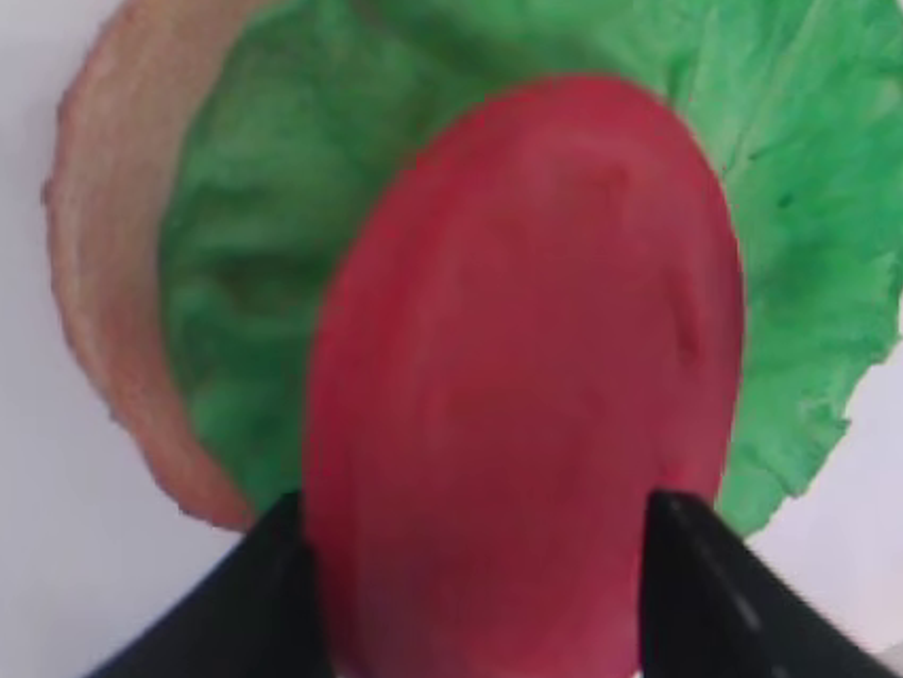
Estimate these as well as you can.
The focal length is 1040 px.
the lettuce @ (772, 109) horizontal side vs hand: right
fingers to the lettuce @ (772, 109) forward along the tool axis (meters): 0.038
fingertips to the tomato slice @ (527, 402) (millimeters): 18
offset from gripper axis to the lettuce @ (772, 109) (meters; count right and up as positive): 0.038, 0.042
